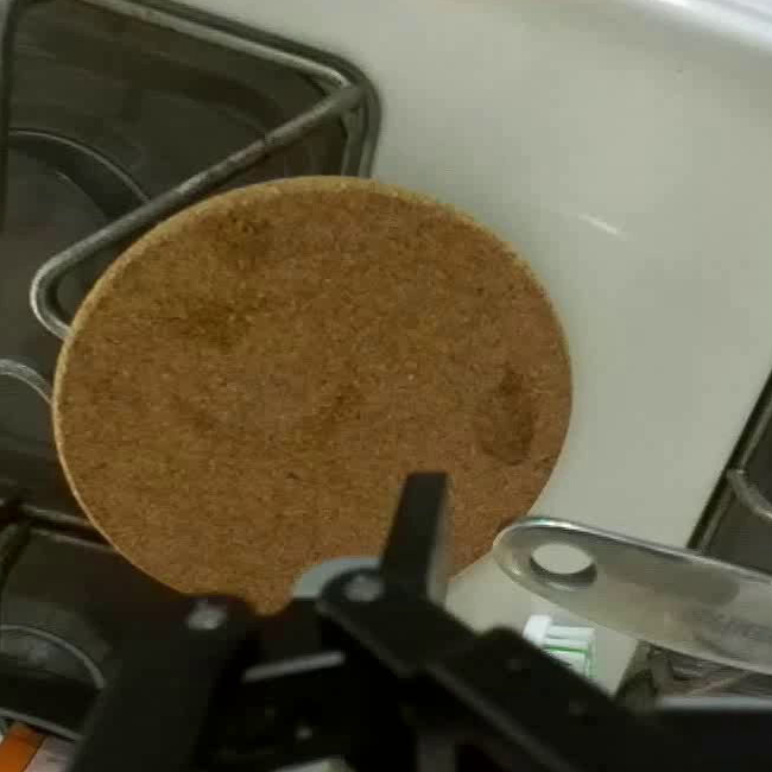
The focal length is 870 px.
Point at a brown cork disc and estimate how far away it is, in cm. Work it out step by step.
Location: (309, 385)
Edge pixels: (54, 441), (562, 332)
Size in the image = sqrt((562 - 54)^2 + (441 - 332)^2) = 520 px
Actual size: about 17.9 cm
Distance = focal length * actual size / size in the image = 870 * 17.9 / 520 = 29.9 cm
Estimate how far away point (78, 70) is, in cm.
29.4
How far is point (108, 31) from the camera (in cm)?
28.8
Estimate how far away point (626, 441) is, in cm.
35.7
